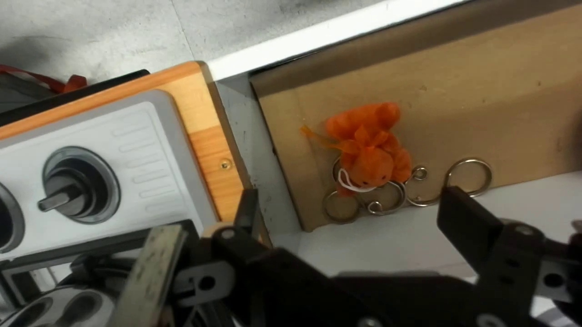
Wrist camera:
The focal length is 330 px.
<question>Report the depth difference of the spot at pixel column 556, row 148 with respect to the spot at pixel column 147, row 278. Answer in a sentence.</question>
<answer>The depth offset of the spot at pixel column 556, row 148 relative to the spot at pixel column 147, row 278 is 16.4 centimetres.</answer>
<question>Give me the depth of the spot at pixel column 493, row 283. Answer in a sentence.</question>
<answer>In camera coordinates, the spot at pixel column 493, row 283 has a depth of 8.4 centimetres.</answer>
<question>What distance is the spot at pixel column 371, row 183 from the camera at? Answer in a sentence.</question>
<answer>Relative to the camera, the spot at pixel column 371, row 183 sits at a depth of 26.1 centimetres.</answer>
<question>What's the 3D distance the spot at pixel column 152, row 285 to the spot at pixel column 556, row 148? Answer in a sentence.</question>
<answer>The straight-line distance between the spot at pixel column 152, row 285 and the spot at pixel column 556, row 148 is 29.7 centimetres.</answer>
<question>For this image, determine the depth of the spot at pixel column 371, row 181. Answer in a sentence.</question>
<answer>In this image, the depth of the spot at pixel column 371, row 181 is roughly 25.9 centimetres.</answer>
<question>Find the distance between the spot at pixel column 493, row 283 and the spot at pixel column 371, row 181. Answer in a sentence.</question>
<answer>The real-world distance between the spot at pixel column 493, row 283 and the spot at pixel column 371, row 181 is approximately 17.7 centimetres.</answer>
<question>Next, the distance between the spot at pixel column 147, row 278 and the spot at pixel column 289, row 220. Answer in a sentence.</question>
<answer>distance from the spot at pixel column 147, row 278 to the spot at pixel column 289, row 220 is roughly 19.1 centimetres</answer>
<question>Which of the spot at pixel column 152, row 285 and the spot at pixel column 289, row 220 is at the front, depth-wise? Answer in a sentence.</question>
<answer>Of the spot at pixel column 152, row 285 and the spot at pixel column 289, row 220, the lower depth value goes to the spot at pixel column 152, row 285.</answer>
